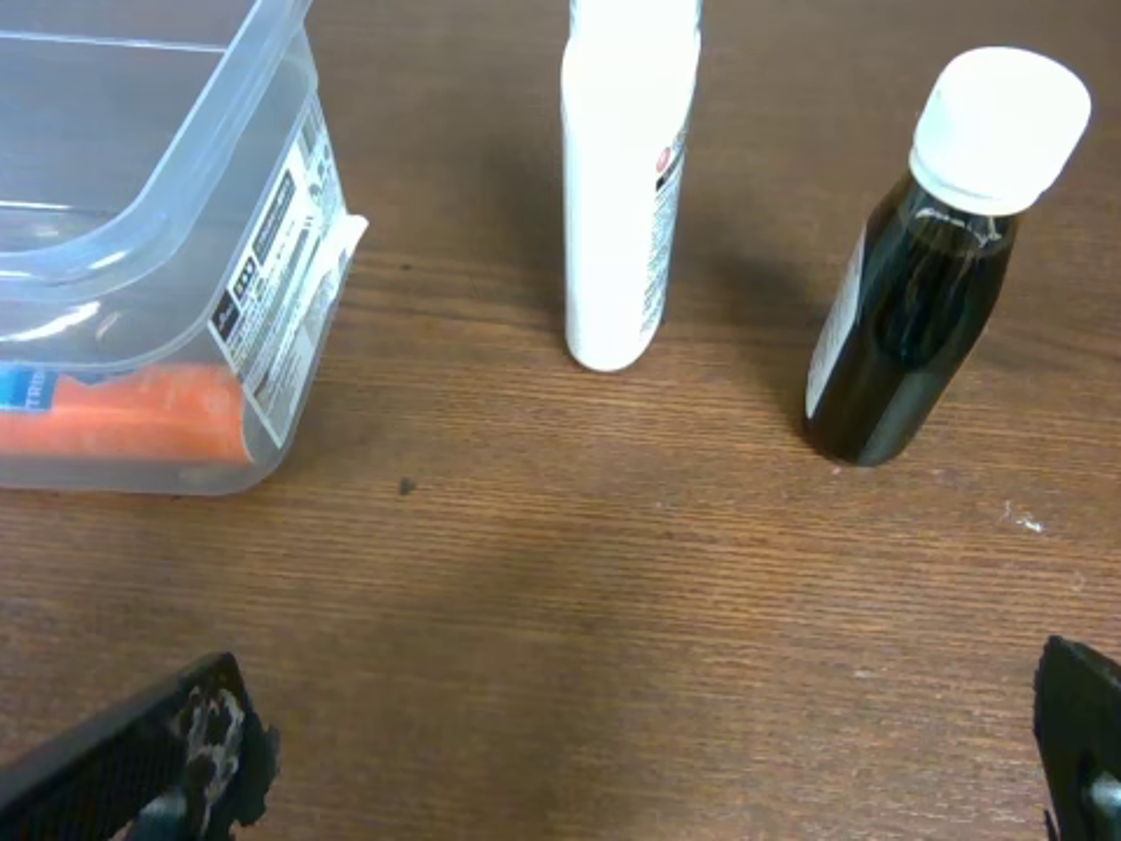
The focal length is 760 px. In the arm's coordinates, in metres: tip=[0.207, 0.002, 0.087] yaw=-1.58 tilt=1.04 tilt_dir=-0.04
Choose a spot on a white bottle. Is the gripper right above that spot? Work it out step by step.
White bottle: at (622, 209)
Spot straight below the gripper: (595, 812)
Offset right in the picture ≈ 0.003 m
Offset up in the picture ≈ 0.128 m
Picture right, in the arm's axes = (cos(yaw), sin(yaw)) = (cos(-1.58), sin(-1.58)) = (-0.009, -1.000)
Picture up, in the arm's axes = (-sin(yaw), cos(yaw)) = (1.000, -0.009)
Move = offset right × picture right + offset up × picture up = 0.003 × (-0.009, -1.000) + 0.128 × (1.000, -0.009) = (0.128, -0.004) m
New position = tip + move = (0.207, 0.002) + (0.128, -0.004) = (0.335, -0.002) m
Length of the move = √(0.128² + (-0.004)²) = 0.128 m
Lined up (within 0.02 m)? 0.128 ≥ 0.02, so no
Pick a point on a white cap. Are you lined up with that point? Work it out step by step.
White cap: at (1005, 115)
Spot straight below the gripper: (595, 812)
Offset right in the picture ≈ 0.077 m
Offset up in the picture ≈ 0.110 m
Picture right, in the arm's axes = (cos(yaw), sin(yaw)) = (cos(-1.58), sin(-1.58)) = (-0.009, -1.000)
Picture up, in the arm's axes = (-sin(yaw), cos(yaw)) = (1.000, -0.009)
Move = offset right × picture right + offset up × picture up = 0.077 × (-0.009, -1.000) + 0.110 × (1.000, -0.009) = (0.109, -0.078) m
New position = tip + move = (0.207, 0.002) + (0.109, -0.078) = (0.316, -0.076) m
Length of the move = √(0.109² + (-0.078)²) = 0.134 m
Lined up (within 0.02 m)? 0.134 ≥ 0.02, so no
